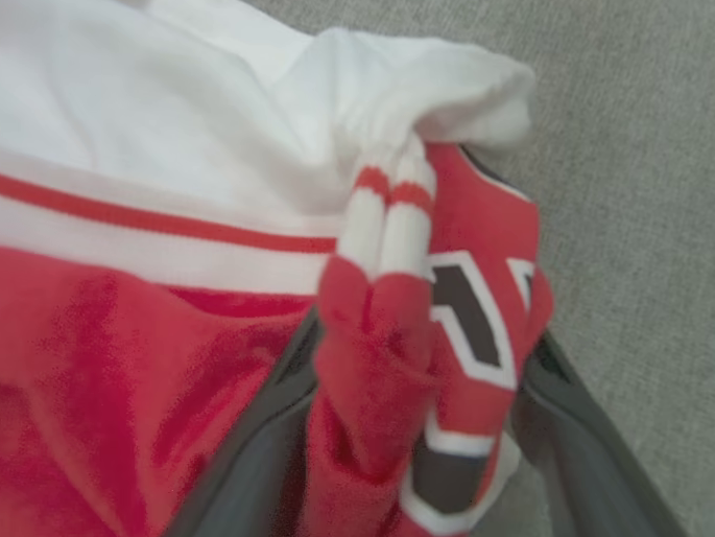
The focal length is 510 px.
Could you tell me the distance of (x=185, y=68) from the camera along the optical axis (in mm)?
128

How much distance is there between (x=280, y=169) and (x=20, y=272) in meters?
0.063

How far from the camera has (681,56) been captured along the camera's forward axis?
157 millimetres

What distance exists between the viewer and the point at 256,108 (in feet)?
0.413

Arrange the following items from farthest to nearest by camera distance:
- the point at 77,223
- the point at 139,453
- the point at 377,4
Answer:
the point at 377,4
the point at 77,223
the point at 139,453

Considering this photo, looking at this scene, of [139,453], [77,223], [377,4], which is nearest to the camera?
[139,453]

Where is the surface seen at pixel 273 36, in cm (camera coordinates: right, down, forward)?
(-2.3, -6.5, 14.4)

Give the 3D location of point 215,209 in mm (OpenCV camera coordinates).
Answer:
(-34, -14, 127)

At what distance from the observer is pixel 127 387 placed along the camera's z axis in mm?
112

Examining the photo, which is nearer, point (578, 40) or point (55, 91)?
point (55, 91)

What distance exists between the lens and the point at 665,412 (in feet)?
0.390

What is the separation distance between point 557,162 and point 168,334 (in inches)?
4.32

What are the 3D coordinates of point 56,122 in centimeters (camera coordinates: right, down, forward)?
(-7.5, -3.7, 13.4)

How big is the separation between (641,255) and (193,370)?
0.116 metres

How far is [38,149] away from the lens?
131mm

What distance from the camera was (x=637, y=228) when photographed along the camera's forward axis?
134 mm

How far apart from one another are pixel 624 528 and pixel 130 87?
0.137 meters

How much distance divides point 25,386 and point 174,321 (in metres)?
0.033

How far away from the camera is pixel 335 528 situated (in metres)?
0.076

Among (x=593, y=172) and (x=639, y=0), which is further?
(x=639, y=0)

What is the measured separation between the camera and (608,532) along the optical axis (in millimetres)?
61

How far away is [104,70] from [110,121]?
0.013 meters

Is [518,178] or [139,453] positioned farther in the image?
[518,178]
